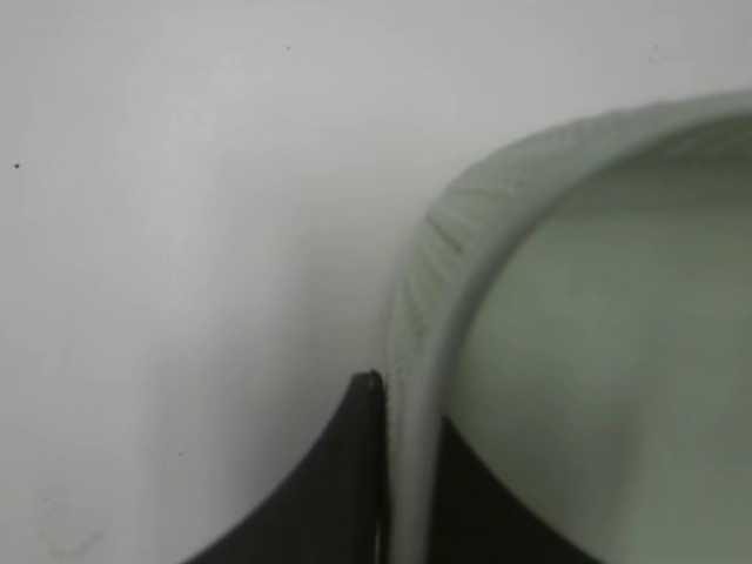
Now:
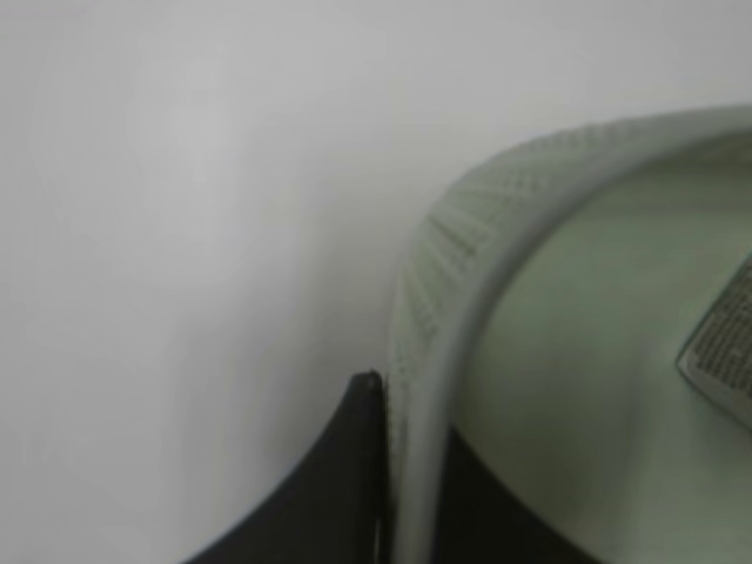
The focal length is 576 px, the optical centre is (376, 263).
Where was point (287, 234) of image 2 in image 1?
[348, 110]
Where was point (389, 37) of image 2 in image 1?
out of view
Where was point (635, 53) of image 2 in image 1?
out of view
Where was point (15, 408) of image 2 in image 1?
[47, 297]
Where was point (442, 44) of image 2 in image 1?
out of view
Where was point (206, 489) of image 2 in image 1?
[257, 396]
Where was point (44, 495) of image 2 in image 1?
[76, 399]
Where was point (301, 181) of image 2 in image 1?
[364, 50]
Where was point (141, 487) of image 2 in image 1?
[186, 391]
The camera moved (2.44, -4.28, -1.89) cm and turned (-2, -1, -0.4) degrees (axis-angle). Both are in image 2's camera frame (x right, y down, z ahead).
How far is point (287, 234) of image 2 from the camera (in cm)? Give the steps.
Same point in image 1: (348, 110)
Lens distortion: small
Without the rotation = (348, 110) rotated by (2, 1, 0.4) degrees = (359, 88)
Parallax in y = 88 - 234 = -146 px
Pixels from centre = 88 - 263 = -175 px
Depth = (focal length × move down - pixels from centre × move ahead) / parallax = (576 × (-4.28) - (-175) × (-1.89)) / (-146) = (-2465.28 - 330.75) / (-146) = -2796.03 / (-146) = 19.2 cm
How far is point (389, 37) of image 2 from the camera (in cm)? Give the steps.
Same point in image 1: out of view, so can't triangulate
Estimated depth ≈ 18.9 cm
